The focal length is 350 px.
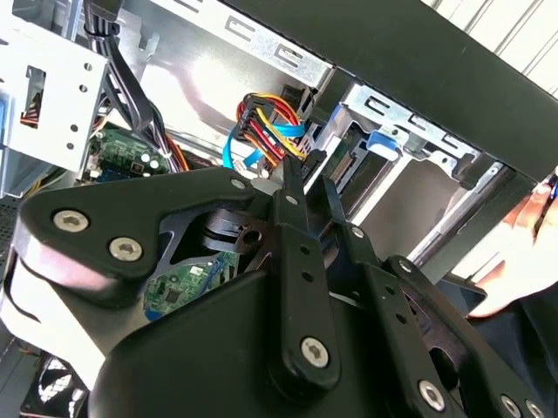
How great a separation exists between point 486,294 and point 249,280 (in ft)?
1.73

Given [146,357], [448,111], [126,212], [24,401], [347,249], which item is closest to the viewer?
[146,357]

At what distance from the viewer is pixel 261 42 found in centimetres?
14.0

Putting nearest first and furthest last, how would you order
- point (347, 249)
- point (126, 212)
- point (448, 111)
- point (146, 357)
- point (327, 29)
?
point (146, 357) < point (126, 212) < point (347, 249) < point (327, 29) < point (448, 111)

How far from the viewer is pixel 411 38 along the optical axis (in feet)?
0.46

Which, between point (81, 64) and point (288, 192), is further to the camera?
point (81, 64)

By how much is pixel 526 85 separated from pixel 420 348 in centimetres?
14.1

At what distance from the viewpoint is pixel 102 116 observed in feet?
0.92

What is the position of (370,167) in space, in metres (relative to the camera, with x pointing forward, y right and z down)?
(0.196, 0.053, -0.022)

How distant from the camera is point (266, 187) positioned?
0.12 m

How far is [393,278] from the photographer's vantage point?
0.10m

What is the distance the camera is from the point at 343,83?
15.2cm

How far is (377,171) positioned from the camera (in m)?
0.20

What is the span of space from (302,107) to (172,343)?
0.786ft

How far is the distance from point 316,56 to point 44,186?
0.30 metres

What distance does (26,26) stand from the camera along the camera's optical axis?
0.447ft

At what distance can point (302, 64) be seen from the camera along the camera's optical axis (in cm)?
14.6

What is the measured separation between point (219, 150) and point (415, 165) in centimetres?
18.5

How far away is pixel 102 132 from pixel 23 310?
272 mm

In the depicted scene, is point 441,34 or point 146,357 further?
point 441,34

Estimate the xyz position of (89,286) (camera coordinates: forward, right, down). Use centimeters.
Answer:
(6.5, -3.6, 1.5)

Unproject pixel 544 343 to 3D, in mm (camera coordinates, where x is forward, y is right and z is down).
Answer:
(490, 383, 196)
